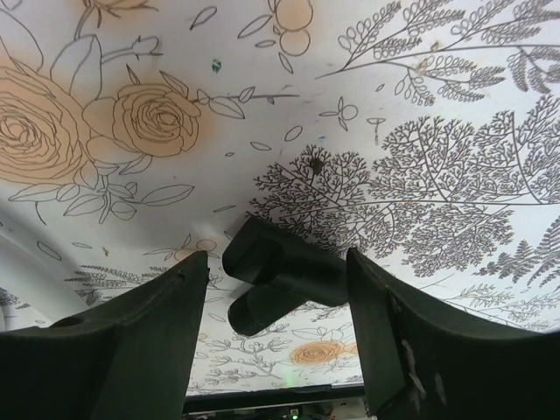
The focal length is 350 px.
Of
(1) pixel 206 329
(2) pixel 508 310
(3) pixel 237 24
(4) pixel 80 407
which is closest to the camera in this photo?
(4) pixel 80 407

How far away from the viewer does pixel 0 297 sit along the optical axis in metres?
0.156

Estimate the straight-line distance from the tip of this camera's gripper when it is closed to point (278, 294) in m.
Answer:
0.016

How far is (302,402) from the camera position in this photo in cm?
30.7

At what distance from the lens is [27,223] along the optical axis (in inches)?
5.06

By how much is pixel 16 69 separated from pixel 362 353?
13.5cm

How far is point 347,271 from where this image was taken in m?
0.144

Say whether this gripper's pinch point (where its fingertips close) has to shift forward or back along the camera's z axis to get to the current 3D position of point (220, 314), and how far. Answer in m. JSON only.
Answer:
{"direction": "forward", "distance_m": 0.044}

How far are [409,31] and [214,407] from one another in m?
0.307

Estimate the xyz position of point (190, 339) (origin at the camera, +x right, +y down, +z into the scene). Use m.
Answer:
(-0.031, 0.043, 0.119)

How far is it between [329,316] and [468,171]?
118mm

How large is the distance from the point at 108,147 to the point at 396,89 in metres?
0.096

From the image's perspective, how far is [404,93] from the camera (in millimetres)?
114

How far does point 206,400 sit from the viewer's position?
0.956ft

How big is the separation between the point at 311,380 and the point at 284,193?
21.2 cm

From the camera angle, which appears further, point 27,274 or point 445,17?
point 27,274

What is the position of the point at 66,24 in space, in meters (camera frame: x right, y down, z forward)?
(-0.054, -0.048, 0.086)

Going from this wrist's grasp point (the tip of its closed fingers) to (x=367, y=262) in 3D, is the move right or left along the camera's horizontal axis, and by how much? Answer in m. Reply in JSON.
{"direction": "right", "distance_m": 0.033}

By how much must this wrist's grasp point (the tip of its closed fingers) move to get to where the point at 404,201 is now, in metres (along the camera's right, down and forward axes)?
(0.056, -0.024, 0.001)

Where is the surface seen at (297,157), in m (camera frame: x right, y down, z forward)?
(0.006, -0.021, 0.125)

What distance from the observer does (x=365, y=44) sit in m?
0.101

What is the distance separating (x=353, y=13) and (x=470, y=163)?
8.1 cm

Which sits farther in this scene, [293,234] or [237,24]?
[293,234]

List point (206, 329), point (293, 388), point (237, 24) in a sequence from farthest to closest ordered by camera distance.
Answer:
point (293, 388) > point (206, 329) > point (237, 24)

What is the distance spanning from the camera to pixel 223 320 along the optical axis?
7.80 inches

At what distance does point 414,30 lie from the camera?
10.0cm
